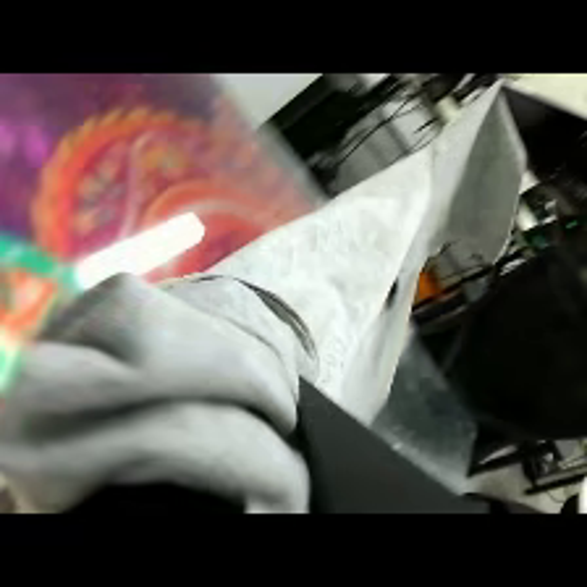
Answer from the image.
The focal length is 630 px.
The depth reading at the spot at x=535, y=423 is 1.65 metres.
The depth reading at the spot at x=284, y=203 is 1.09 metres.
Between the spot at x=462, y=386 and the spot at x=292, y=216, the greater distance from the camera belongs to the spot at x=462, y=386.
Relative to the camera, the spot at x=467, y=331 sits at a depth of 1.77 metres.
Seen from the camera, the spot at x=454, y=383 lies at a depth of 1.78 metres.
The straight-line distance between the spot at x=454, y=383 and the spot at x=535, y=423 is 0.24 metres.
